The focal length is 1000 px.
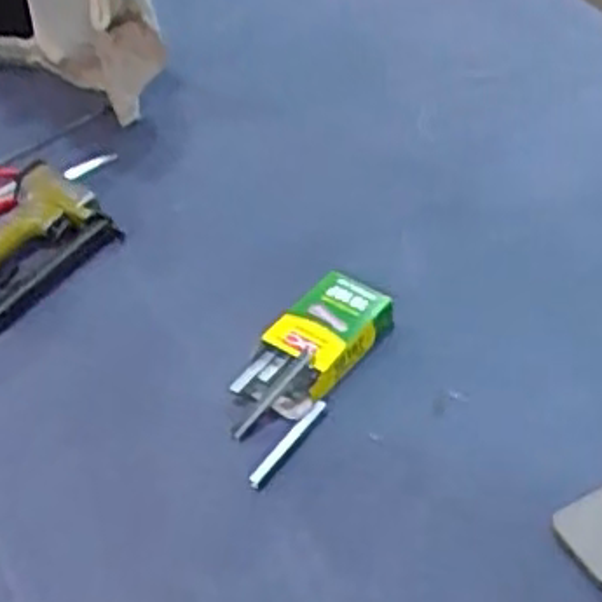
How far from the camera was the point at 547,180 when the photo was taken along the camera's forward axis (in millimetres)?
1158

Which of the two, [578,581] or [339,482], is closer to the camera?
[578,581]

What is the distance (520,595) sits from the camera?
2.521 feet

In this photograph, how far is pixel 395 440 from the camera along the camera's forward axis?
2.880ft

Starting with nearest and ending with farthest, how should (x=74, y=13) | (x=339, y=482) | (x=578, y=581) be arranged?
(x=578, y=581) → (x=339, y=482) → (x=74, y=13)

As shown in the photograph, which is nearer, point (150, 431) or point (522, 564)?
point (522, 564)

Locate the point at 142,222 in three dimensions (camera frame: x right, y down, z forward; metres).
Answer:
(-0.203, -0.100, 1.292)

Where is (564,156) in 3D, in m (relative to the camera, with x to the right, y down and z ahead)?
(0.310, -0.170, 1.176)

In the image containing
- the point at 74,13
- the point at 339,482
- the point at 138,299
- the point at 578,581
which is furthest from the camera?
the point at 74,13

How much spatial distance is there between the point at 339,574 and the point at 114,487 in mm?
233

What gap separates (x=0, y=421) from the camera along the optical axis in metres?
0.969

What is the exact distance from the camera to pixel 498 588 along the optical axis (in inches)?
30.50

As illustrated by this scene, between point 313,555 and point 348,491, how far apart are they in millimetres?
68

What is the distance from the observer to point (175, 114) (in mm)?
1363

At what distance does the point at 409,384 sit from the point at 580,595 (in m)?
0.258

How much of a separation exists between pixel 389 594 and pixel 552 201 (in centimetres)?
54.2

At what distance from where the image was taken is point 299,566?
804 millimetres

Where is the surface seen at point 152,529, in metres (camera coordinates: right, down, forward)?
(-0.128, 0.198, 0.863)

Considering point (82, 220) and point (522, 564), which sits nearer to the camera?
point (522, 564)

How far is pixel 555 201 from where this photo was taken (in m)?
1.136

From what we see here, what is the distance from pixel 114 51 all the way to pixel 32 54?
16.1 cm

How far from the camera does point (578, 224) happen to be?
110.7 cm

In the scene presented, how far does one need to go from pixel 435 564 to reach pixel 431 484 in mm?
76
